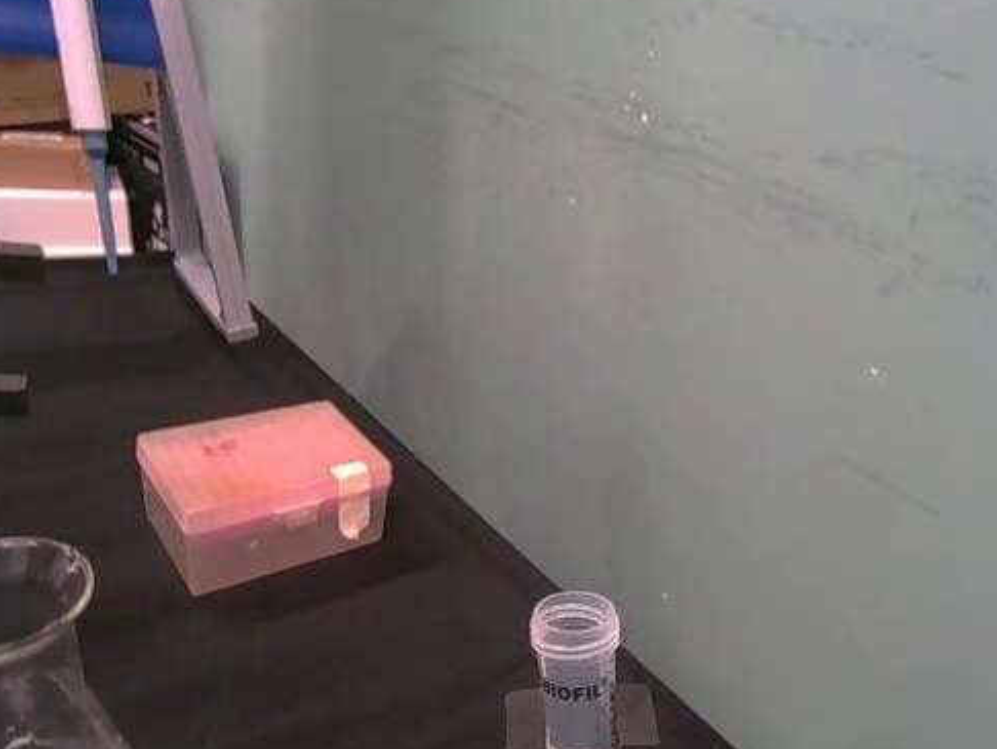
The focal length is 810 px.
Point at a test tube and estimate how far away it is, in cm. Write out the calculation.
Position in the image: (579, 663)
Edge pixels: (546, 734), (614, 734)
Span in pixels = 614 - 546 = 68 px
True span ≈ 1.3 cm
Distance = focal length * true span / span in pixels = 810 * 1.3 / 68 = 15.5 cm
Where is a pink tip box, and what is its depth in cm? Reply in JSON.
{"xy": [255, 495], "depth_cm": 40.7}
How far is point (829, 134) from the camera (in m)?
0.65
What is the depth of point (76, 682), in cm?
22.2
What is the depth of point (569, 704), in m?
0.15
